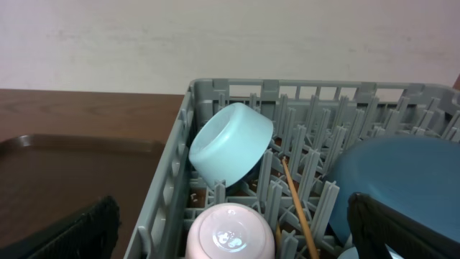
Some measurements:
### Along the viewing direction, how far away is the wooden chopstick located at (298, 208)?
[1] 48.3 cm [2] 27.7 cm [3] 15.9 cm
2

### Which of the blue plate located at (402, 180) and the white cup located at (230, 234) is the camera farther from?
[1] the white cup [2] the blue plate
2

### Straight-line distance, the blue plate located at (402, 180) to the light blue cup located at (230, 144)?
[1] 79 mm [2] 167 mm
2

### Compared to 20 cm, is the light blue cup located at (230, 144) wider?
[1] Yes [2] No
2

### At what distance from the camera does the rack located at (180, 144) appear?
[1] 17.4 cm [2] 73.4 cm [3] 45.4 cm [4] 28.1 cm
4

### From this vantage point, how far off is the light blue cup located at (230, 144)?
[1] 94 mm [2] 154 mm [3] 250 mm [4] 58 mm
3

